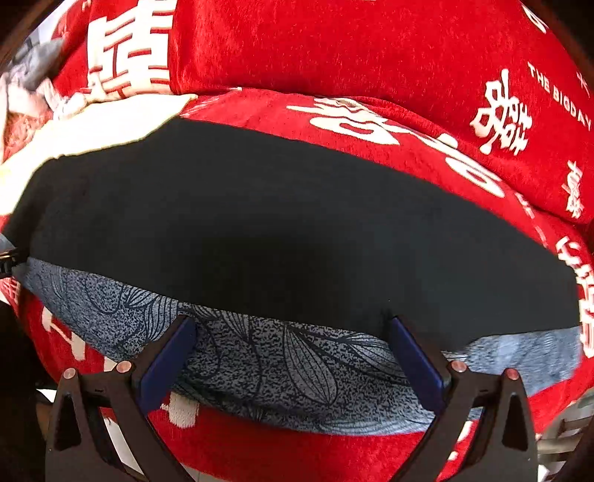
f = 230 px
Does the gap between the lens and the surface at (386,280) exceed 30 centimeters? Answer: Nope
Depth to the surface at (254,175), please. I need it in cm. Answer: 14.9 centimeters
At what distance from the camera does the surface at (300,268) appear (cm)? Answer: 11.8 centimeters
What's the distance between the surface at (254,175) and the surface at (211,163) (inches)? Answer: 1.5 inches
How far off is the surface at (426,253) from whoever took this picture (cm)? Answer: 12.7 centimeters
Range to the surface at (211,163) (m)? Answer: 0.154 meters
